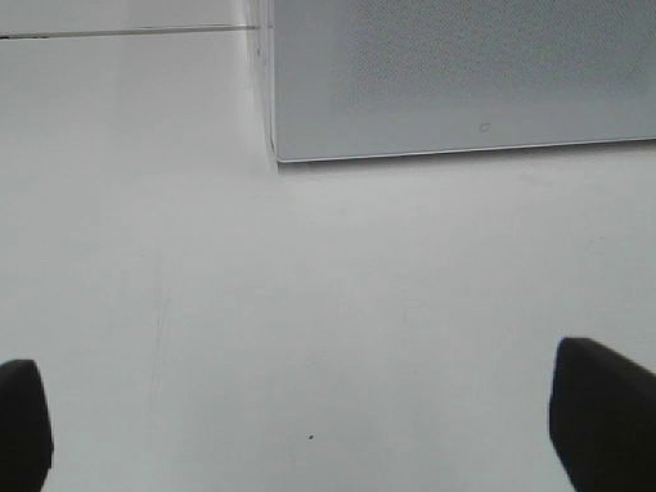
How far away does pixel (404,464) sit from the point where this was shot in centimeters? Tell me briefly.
37.2 centimetres or so.

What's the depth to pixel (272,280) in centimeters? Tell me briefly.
Somewhere near 45.9 centimetres.

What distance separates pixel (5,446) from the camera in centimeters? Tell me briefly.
Maybe 10.3 centimetres.

